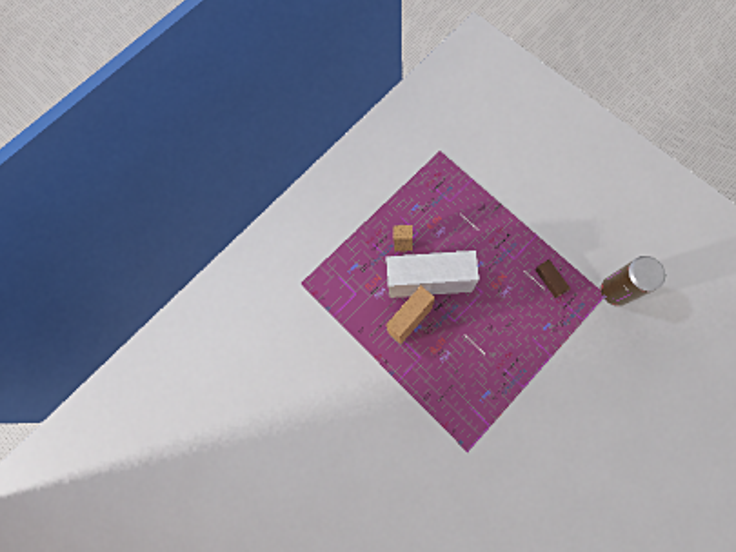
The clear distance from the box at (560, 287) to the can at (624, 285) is 5.6 centimetres.
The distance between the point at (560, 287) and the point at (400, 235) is 27.7 centimetres.
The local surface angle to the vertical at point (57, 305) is 0°.
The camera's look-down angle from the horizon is 76°.
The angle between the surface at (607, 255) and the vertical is 90°.
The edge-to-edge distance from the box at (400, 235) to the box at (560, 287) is 21.1 centimetres.
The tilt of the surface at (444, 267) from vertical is 90°.
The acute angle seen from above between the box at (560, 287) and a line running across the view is 59°.
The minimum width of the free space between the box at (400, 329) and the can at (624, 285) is 28.4 centimetres.
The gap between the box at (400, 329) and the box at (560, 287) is 18.8 centimetres.
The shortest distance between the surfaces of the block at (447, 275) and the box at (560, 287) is 11.0 centimetres.
